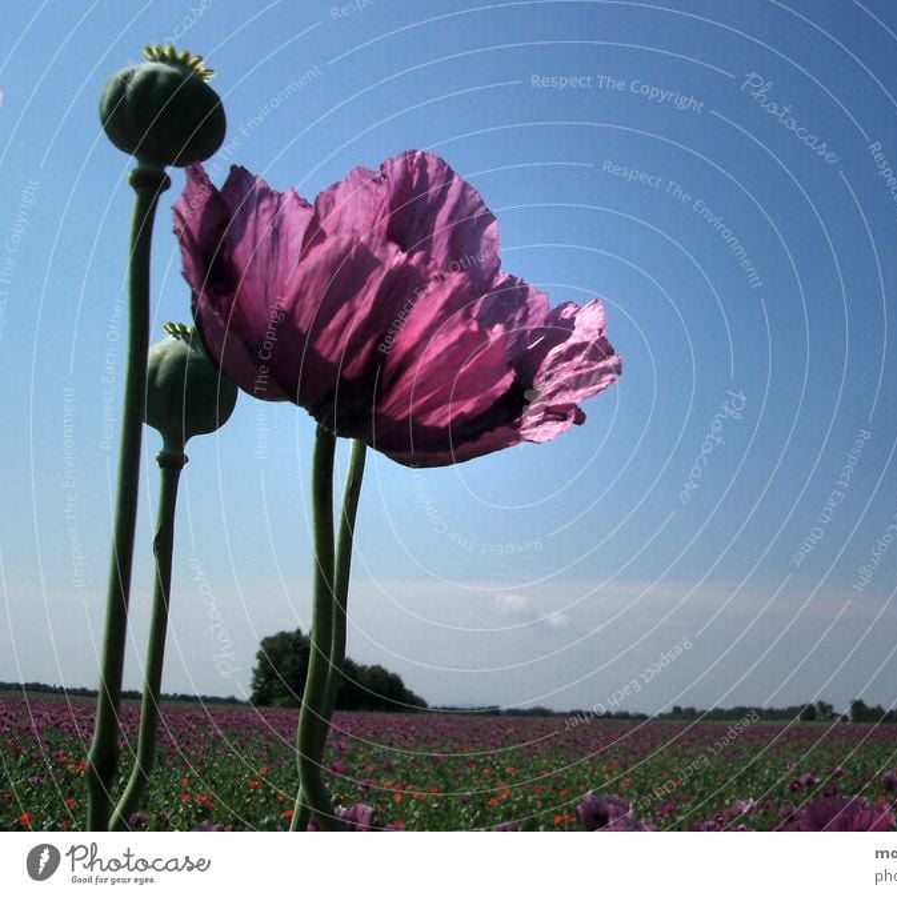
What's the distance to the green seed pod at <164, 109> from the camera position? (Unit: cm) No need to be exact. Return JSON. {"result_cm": 38}
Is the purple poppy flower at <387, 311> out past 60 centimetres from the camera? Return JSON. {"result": false}
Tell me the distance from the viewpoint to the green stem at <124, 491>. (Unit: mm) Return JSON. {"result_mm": 371}
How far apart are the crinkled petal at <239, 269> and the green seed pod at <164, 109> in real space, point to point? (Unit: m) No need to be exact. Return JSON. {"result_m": 0.04}
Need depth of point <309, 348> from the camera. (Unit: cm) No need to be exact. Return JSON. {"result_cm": 39}
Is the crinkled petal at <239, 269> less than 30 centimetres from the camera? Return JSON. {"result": false}
